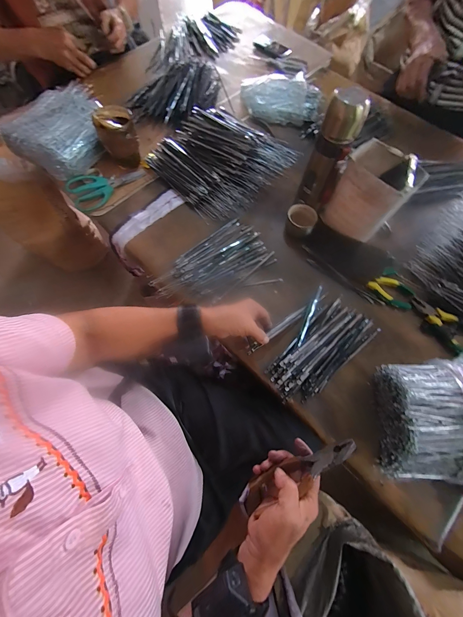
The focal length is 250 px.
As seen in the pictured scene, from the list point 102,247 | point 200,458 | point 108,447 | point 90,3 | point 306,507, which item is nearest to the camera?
point 108,447

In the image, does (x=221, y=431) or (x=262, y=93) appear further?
(x=262, y=93)

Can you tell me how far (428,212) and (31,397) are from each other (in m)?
0.828

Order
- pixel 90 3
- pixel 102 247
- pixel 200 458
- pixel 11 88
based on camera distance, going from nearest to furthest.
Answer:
pixel 200 458 < pixel 90 3 < pixel 102 247 < pixel 11 88

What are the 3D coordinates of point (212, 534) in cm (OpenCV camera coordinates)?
(-3.3, 38.2, 41.6)

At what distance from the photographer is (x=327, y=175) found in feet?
1.559

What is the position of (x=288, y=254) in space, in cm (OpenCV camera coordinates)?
(13.0, -12.2, 55.9)

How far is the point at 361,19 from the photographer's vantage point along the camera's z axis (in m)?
1.009

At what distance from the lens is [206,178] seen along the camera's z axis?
0.575m

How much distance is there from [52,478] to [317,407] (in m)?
0.404

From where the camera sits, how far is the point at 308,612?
404 millimetres

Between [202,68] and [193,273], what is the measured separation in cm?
66.4

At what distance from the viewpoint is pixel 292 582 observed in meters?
0.448

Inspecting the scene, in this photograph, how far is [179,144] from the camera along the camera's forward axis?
2.042 feet

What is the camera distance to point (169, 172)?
59.9 cm

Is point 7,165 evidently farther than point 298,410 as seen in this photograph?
Yes

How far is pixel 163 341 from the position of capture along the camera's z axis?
14.77 inches

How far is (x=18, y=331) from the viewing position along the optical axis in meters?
0.249

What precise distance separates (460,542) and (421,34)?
1315 mm

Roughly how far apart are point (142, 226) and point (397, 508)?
0.726m

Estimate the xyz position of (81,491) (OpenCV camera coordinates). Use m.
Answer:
(-0.123, 0.151, 0.203)

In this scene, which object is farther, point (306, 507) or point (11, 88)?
point (11, 88)

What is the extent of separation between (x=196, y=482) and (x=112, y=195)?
0.649 meters
